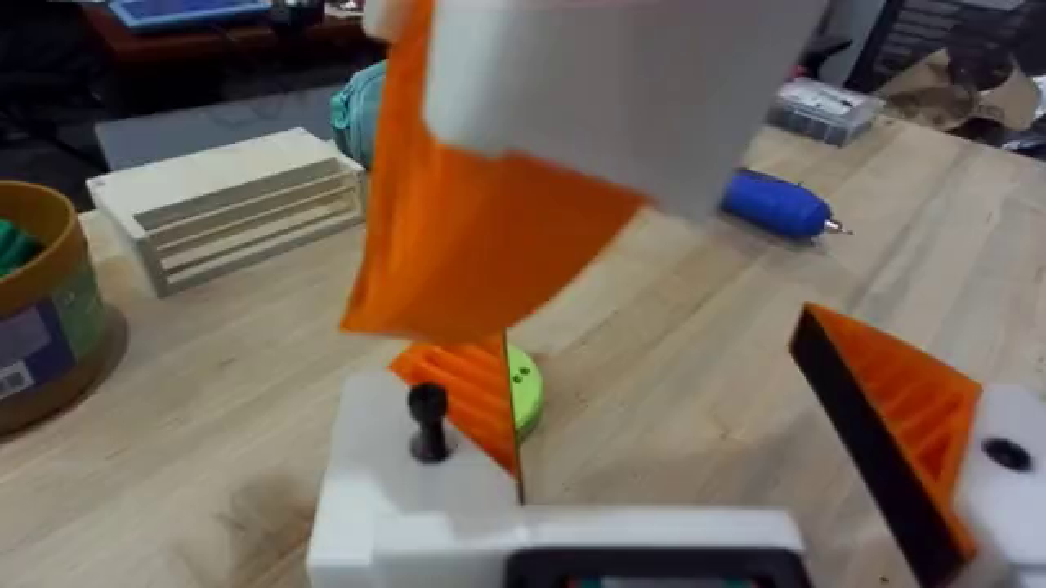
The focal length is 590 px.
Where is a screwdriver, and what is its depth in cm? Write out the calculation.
Pixel: (777, 200)
Endpoints: (778, 234), (800, 186)
Span in pixels = √((800 − 778)² + (234 − 186)²) = 53 px
Real span ≈ 4.7 cm
Distance = focal length × real span / span in pixels = 590 × 4.7 / 53 = 52.3 cm
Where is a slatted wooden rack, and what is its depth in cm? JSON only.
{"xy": [229, 206], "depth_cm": 47.4}
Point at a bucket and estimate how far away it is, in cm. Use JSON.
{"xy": [40, 327], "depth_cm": 31.6}
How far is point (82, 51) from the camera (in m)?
1.96
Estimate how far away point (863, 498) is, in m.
0.34
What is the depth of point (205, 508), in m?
0.31
